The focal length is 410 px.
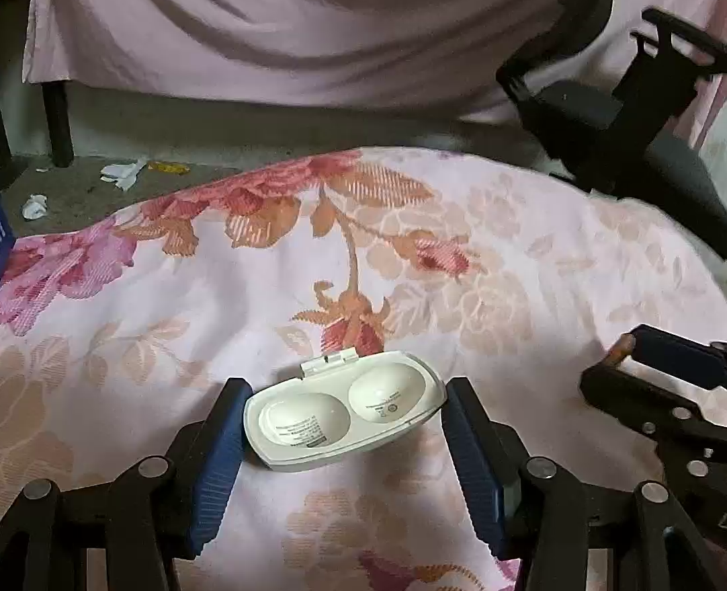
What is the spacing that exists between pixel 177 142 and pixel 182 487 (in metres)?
1.112

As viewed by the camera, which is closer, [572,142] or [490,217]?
[490,217]

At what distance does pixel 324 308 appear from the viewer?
155 mm

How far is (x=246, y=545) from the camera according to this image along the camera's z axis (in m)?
0.093

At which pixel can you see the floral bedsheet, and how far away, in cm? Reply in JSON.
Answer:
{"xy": [275, 265], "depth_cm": 16.0}

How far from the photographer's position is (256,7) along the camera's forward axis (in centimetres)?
68.6

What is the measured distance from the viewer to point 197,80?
0.775 m

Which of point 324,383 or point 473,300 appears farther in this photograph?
point 473,300

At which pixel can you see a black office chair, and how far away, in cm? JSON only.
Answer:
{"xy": [644, 117], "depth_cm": 39.6}

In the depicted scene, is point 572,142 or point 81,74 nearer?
point 572,142

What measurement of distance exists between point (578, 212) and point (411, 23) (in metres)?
0.732

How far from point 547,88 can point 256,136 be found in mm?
710

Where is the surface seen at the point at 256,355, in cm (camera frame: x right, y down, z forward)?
(-3.5, 2.0, 13.2)

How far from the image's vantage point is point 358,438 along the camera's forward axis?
10.7 centimetres

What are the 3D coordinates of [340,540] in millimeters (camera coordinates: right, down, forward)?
(-5, 67, 99)

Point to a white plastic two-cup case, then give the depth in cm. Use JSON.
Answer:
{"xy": [342, 410], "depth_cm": 11.2}

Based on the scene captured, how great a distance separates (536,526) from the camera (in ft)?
0.211

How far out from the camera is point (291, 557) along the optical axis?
0.306ft

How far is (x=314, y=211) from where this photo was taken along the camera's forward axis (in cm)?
18.5

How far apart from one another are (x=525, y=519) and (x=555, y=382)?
0.348 feet
